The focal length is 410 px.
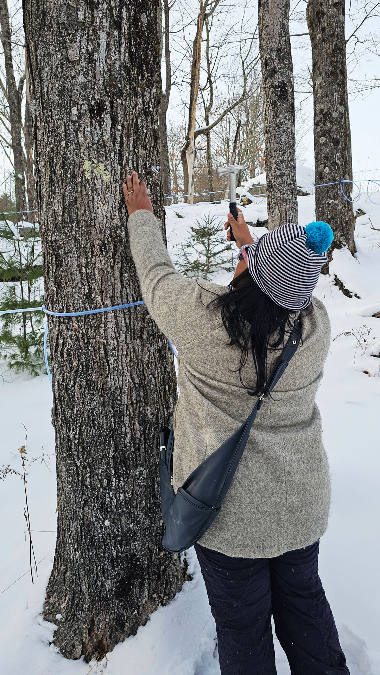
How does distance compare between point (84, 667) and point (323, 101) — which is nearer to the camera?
point (84, 667)

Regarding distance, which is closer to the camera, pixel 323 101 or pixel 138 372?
pixel 138 372

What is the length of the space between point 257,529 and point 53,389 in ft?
3.21

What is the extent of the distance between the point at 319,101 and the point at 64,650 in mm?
6467

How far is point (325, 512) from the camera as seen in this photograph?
131cm

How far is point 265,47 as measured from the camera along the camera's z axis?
14.2ft

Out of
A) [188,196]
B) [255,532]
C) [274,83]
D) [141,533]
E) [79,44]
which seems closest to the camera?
[255,532]

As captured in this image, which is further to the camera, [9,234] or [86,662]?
[9,234]

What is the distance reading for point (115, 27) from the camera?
4.80 feet

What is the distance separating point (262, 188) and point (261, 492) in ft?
42.0

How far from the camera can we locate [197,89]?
12.0m

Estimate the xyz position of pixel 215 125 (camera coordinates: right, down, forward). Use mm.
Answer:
(789, -6565, 12695)

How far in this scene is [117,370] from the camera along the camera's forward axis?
1604 mm

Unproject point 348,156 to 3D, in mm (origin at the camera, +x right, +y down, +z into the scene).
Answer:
(2320, -2643, 5996)

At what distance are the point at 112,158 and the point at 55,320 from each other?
65 centimetres

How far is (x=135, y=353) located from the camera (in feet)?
5.36

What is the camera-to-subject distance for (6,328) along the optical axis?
4.94 meters

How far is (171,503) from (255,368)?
1.71 feet

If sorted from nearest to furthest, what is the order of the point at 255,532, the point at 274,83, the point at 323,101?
the point at 255,532
the point at 274,83
the point at 323,101

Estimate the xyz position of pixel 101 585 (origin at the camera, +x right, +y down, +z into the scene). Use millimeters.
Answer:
(-357, 1007, 1665)

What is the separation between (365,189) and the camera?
1480cm

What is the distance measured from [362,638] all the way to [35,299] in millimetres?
4658

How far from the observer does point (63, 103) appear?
1456 mm
